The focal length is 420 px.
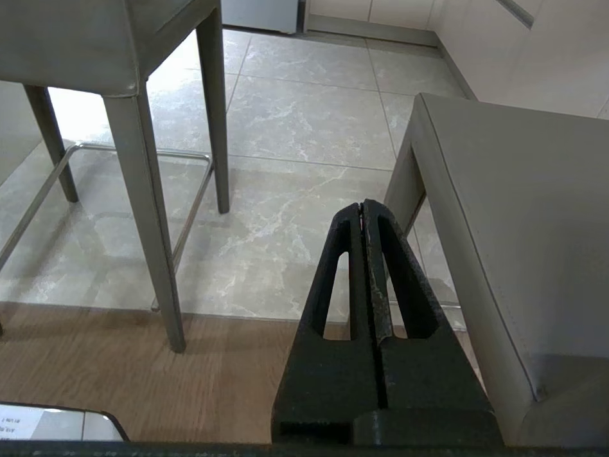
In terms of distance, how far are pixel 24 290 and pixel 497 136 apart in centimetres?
96.6

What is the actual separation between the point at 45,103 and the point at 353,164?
0.86m

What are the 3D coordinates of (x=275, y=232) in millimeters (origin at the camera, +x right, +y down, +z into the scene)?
(-74, 9, 1122)

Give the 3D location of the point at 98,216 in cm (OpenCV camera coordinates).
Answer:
(-52.6, -3.2, 109.6)

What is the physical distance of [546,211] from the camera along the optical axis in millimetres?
324

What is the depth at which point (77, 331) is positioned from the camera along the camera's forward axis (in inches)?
33.82

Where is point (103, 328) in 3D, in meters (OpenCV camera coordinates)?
(-0.408, 0.203, 0.869)

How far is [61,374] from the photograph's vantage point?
79.2 cm

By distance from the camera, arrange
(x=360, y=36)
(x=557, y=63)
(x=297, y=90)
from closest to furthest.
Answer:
(x=557, y=63) < (x=297, y=90) < (x=360, y=36)

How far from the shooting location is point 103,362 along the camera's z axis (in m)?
0.82

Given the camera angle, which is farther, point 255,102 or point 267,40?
point 267,40

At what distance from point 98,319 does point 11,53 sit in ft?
1.91

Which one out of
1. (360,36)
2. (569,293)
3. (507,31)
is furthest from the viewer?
(360,36)

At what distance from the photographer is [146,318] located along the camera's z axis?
0.90m

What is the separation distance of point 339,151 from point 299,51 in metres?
0.89

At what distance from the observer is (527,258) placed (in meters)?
0.29

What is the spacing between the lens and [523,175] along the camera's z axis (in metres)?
0.36

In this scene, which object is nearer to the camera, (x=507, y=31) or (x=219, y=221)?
(x=219, y=221)

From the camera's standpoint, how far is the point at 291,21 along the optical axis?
2.15m

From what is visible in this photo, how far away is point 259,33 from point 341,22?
0.45 m

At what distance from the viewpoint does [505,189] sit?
0.34 m

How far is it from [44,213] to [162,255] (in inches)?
24.34

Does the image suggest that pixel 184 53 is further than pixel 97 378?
Yes
